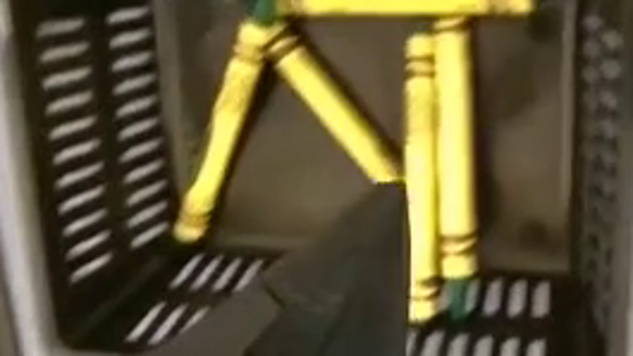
Q1. Please give distance of pixel 63,307 from pixel 462,173. [millimetres] A rough figure will do. Answer in JSON.
A1. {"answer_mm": 115}

Q2. Checking: how far is pixel 106,340 from my camera right now? [millimetres] A rough figure will do. Answer in JSON.
A2. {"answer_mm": 232}

Q3. From the camera's viewpoint, is pixel 462,173 closer in than pixel 130,103? Answer in JSON.
A3. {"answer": true}

Q4. Taking depth into account, what's the distance between pixel 536,221 and pixel 106,340? [millimetres] A rough figure will do. Answer in JSON.
A4. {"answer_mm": 125}

Q5. How far into the scene is pixel 63,307, counting from the camera? [millimetres] A rough figure will do. Answer in JSON.
A5. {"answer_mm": 231}

Q6. Taking depth into account, what's the distance between pixel 347,103 and pixel 199,287? [millimetres] A rough figure will do. Answer in JSON.
A6. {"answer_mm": 72}

Q7. For this image, determine the depth of pixel 536,221. [millimetres] A rough figure will do. Answer in JSON.
A7. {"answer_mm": 223}

